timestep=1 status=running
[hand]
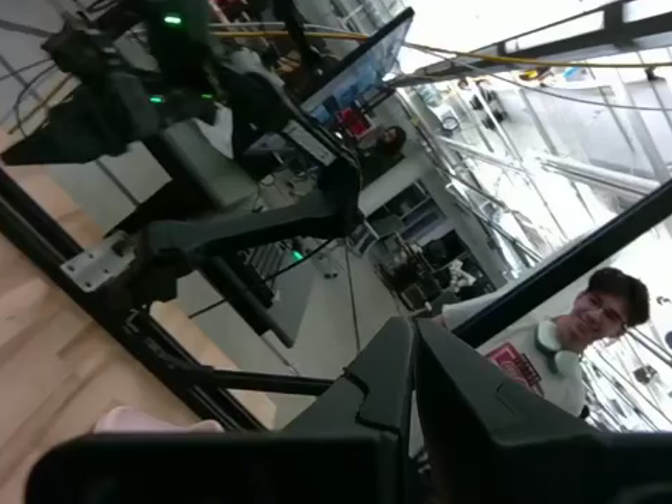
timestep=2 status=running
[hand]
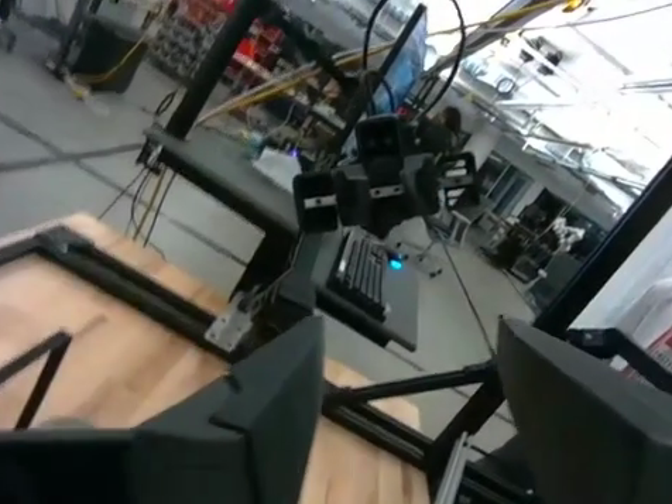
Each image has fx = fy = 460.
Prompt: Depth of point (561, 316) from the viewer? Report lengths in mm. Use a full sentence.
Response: In camera coordinates, point (561, 316) has a depth of 663 millimetres.

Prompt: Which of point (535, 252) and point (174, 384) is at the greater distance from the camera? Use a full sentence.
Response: Between point (535, 252) and point (174, 384), the object deeper in the scene is point (535, 252).

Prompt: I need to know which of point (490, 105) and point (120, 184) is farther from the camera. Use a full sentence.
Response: As for point (490, 105) and point (120, 184), the farther away is point (490, 105).

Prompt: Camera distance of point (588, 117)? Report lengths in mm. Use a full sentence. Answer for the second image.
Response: The distance between the lens and point (588, 117) is 4509 millimetres.

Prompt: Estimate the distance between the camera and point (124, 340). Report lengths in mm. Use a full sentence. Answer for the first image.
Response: The distance from the camera to point (124, 340) is 677 millimetres.

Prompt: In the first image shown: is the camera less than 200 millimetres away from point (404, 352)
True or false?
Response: True.

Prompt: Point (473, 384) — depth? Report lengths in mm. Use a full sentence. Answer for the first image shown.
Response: Measured from the camera, point (473, 384) is 70 millimetres away.

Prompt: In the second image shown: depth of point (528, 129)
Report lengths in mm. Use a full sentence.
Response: The distance from the camera to point (528, 129) is 4740 millimetres.

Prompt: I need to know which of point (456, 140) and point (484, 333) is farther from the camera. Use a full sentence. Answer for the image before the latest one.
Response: Checking point (456, 140) against point (484, 333), the farther from the camera turns out to be point (456, 140).

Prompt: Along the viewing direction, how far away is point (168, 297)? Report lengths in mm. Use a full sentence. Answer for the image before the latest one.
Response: The distance between the camera and point (168, 297) comes out to 670 millimetres.

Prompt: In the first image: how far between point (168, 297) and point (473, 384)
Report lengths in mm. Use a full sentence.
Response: The distance from point (168, 297) to point (473, 384) is 655 millimetres.

